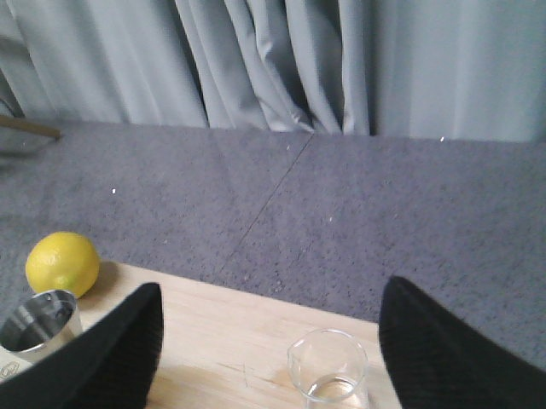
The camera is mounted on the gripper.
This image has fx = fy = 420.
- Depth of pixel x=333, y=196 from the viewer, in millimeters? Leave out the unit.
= 518
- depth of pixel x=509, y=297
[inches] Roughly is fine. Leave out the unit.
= 14
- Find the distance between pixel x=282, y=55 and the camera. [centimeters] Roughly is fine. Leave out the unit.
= 58
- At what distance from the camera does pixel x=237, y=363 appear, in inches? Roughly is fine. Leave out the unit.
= 13
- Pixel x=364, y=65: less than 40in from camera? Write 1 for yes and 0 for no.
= 1
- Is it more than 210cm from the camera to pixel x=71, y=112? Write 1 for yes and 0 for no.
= 0
